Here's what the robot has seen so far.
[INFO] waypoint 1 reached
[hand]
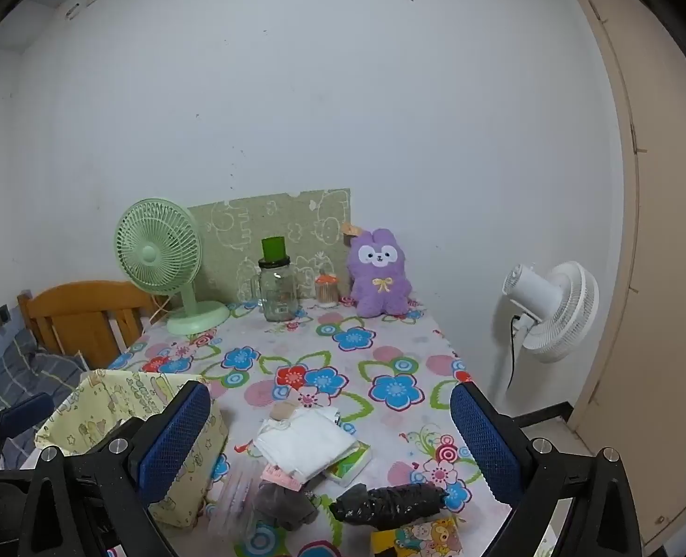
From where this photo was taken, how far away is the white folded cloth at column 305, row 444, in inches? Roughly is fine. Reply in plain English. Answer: I'd estimate 9 inches.
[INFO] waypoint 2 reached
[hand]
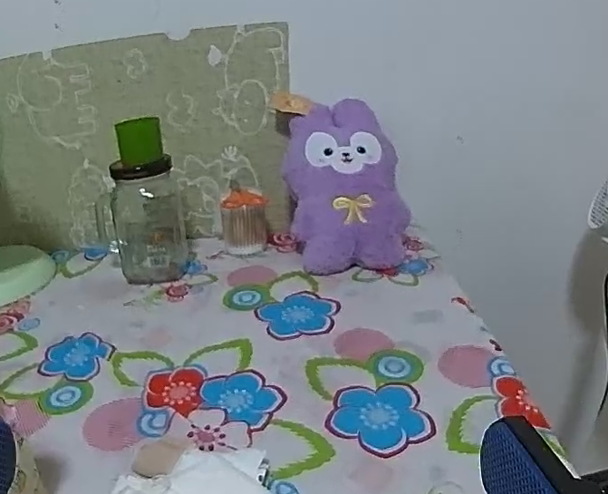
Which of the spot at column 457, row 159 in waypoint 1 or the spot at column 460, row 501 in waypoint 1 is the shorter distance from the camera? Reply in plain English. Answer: The spot at column 460, row 501 in waypoint 1 is the nearer one.
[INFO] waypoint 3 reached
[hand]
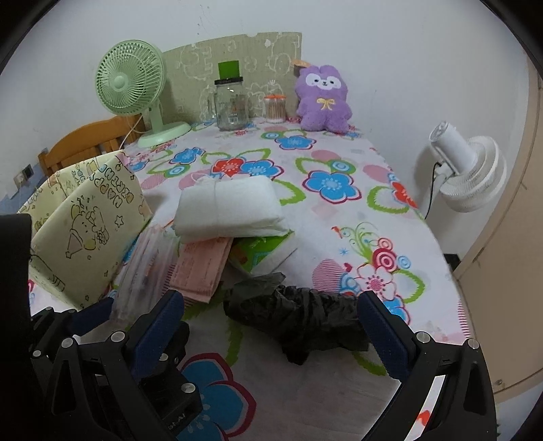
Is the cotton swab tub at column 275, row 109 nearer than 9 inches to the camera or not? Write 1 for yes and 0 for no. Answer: 0
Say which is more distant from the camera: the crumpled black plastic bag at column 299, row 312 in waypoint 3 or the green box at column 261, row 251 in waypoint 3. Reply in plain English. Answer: The green box is further away.
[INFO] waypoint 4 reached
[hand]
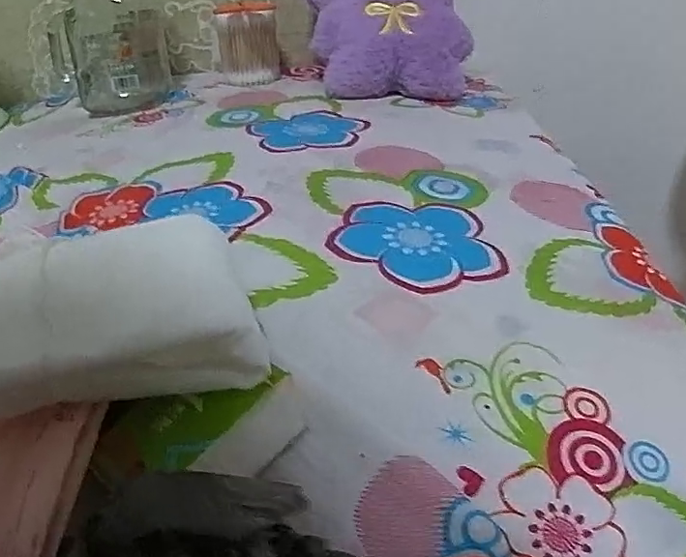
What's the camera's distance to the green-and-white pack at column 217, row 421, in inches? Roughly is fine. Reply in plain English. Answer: About 6 inches.
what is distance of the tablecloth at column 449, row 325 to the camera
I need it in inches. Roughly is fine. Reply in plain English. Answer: Maybe 9 inches.
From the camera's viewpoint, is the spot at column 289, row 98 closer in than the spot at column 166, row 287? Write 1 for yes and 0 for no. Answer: 0
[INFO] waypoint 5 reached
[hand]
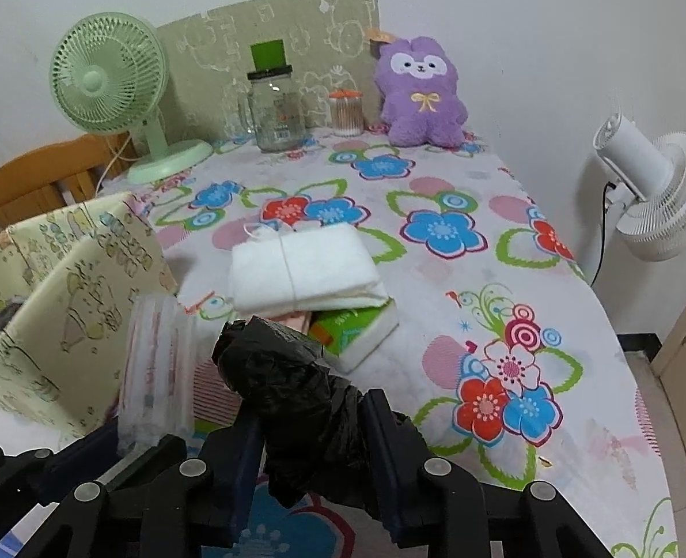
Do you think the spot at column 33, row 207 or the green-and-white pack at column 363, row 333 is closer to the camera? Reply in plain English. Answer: It's the green-and-white pack at column 363, row 333.
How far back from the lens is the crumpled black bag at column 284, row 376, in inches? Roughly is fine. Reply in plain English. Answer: Somewhere near 4 inches.
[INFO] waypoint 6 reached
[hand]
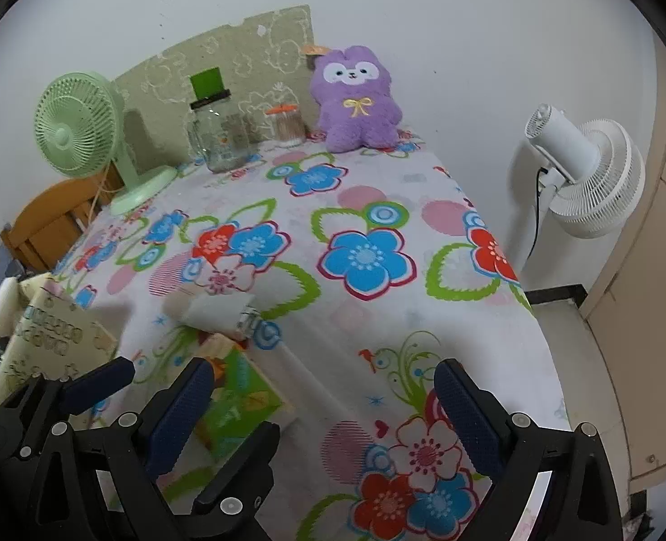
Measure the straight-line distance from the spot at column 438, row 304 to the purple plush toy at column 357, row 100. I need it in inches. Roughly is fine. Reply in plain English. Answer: They're about 14 inches apart.
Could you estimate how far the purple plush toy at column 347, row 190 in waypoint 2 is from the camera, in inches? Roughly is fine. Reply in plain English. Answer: Close to 25 inches.
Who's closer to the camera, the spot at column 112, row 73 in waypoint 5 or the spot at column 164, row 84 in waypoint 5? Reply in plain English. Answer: Going with the spot at column 112, row 73 in waypoint 5.
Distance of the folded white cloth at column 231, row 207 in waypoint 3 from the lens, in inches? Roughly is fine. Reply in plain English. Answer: Close to 6 inches.
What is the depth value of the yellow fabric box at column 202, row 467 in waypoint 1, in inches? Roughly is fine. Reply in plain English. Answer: That's 9 inches.
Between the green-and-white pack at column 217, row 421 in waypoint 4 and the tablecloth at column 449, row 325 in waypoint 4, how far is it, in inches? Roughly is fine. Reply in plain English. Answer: The distance is about 4 inches.
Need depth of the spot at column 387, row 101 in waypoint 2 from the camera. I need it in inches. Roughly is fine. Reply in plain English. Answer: Around 29 inches.
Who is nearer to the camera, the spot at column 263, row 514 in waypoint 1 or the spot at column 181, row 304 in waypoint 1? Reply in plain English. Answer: Looks like the spot at column 263, row 514 in waypoint 1.
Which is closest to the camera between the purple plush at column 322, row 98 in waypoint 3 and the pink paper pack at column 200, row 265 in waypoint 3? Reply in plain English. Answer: The pink paper pack is in front.
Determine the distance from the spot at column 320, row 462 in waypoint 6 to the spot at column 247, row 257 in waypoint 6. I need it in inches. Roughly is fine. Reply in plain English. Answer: Best guess: 8 inches.
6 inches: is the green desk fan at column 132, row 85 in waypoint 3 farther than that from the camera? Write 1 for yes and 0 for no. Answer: 1
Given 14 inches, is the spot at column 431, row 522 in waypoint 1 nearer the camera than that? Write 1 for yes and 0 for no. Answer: 1
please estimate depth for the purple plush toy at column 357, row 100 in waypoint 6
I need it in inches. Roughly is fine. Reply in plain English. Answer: Around 15 inches.
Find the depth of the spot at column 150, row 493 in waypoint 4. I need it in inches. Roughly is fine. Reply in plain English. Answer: Roughly 4 inches from the viewpoint.
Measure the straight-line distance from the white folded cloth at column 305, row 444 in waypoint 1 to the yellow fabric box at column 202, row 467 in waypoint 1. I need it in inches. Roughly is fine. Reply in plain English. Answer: Roughly 5 inches.
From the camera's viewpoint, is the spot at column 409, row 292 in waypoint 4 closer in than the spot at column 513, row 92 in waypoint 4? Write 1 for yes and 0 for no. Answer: 1
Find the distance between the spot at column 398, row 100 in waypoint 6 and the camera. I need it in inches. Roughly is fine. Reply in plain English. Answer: Close to 19 inches.
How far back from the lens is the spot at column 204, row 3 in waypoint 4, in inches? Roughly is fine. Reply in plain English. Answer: About 23 inches.
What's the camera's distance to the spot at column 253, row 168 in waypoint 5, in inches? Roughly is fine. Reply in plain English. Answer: Approximately 20 inches.
